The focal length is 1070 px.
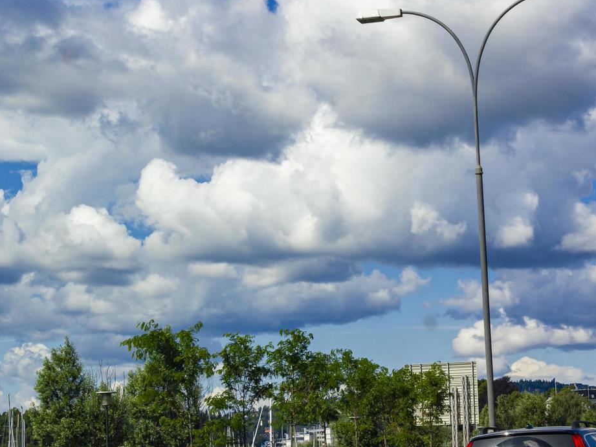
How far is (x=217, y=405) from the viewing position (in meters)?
45.9

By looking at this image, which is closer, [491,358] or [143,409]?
[491,358]

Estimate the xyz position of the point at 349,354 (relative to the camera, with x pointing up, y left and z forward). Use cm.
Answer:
(-735, -290, 6022)

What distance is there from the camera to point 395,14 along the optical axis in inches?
852

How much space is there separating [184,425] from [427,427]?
2543cm

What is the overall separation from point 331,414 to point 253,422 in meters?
4.58

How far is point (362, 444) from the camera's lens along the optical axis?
2770 inches

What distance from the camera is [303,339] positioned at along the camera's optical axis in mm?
50232

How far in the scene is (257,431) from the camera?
2783 inches

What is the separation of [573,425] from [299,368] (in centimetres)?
3698

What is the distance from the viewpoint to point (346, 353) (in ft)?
197

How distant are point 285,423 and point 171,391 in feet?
21.5

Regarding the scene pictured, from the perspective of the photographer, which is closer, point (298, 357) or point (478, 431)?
point (478, 431)

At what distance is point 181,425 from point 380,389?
1802cm

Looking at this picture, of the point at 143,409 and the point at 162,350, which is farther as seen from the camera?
the point at 143,409

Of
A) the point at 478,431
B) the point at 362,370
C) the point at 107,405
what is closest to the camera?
the point at 478,431

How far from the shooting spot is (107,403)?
43.4 m

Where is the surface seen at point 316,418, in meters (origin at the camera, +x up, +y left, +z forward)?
(-9.17, -0.88, 50.31)

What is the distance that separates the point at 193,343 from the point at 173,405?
291 centimetres

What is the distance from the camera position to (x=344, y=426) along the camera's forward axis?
2556 inches

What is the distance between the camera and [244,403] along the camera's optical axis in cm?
4721

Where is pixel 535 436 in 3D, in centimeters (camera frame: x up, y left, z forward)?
(-253, -280, 1278)

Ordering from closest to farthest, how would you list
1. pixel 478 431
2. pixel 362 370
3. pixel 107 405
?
pixel 478 431 < pixel 107 405 < pixel 362 370
